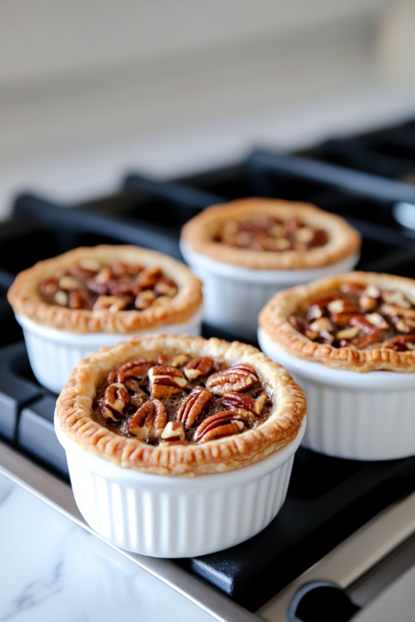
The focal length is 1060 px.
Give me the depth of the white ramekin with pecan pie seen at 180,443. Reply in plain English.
Depth: 389 millimeters.
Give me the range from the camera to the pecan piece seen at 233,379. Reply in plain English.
It's roughly 425 millimeters from the lens.
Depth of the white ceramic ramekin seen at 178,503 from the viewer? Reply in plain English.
Maybe 378 millimeters.
